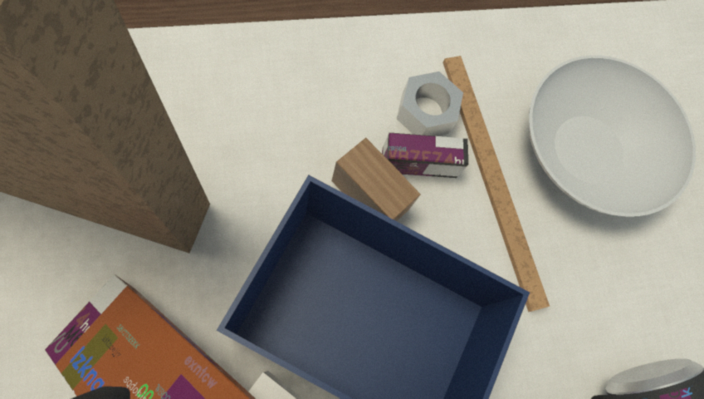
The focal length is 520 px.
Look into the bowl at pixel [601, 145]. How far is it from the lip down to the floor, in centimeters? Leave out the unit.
2.9
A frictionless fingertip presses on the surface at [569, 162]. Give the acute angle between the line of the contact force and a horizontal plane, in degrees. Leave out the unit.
90
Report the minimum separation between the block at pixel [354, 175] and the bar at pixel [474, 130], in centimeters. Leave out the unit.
5.8
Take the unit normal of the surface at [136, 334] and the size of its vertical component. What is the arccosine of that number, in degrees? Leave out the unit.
37
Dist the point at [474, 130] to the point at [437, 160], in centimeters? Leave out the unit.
5.2
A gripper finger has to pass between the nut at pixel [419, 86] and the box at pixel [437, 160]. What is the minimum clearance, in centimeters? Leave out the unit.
0.8
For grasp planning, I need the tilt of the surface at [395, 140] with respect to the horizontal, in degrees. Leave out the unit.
0
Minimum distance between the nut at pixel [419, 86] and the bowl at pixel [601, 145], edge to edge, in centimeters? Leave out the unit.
4.5
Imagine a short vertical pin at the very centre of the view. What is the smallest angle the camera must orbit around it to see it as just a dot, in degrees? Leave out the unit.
19
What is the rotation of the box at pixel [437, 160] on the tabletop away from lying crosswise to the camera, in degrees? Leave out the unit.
2
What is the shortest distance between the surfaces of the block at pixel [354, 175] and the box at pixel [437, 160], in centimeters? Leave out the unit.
0.5
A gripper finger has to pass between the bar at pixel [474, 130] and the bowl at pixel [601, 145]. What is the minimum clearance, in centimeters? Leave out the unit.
2.4
